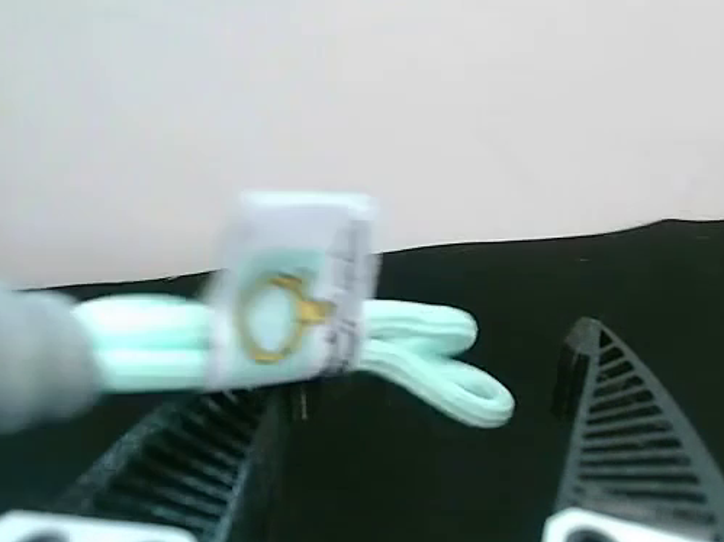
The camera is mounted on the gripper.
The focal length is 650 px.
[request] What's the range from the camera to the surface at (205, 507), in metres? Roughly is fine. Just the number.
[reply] 0.09
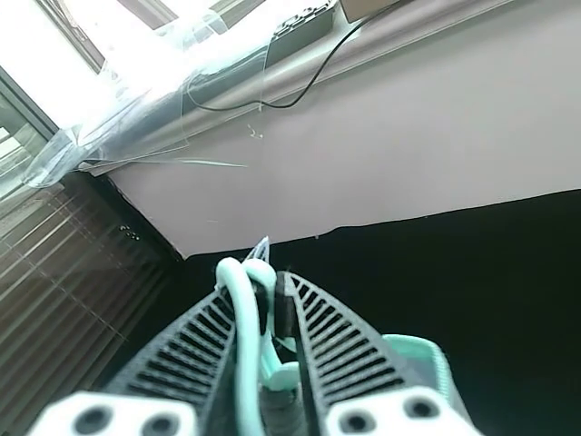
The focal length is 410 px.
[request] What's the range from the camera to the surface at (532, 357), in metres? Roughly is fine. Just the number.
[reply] 0.37
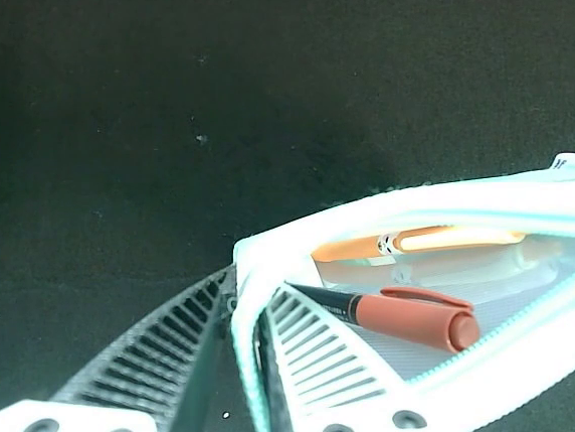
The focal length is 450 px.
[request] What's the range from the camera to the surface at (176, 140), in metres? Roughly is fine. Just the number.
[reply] 0.29
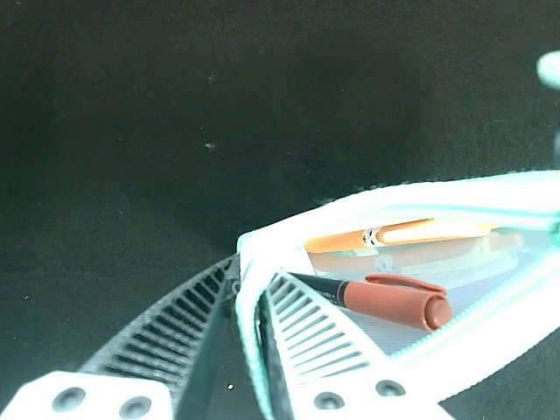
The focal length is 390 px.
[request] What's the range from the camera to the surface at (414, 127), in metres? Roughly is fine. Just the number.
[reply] 0.30
